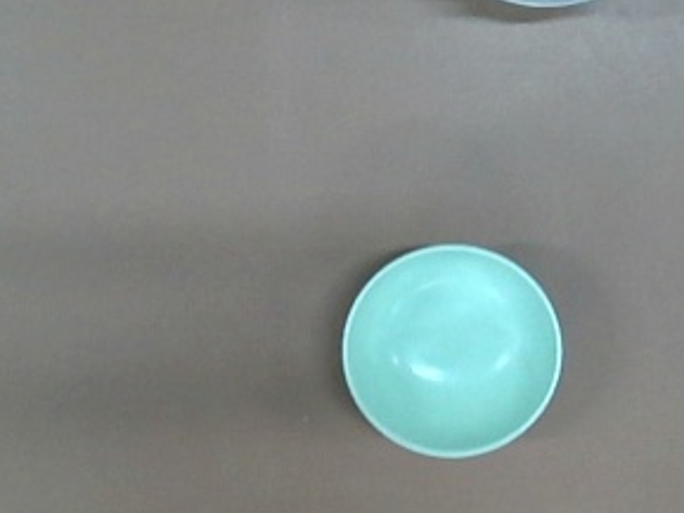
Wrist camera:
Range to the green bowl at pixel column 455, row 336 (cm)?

58.7

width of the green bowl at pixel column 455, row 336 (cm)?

13.5

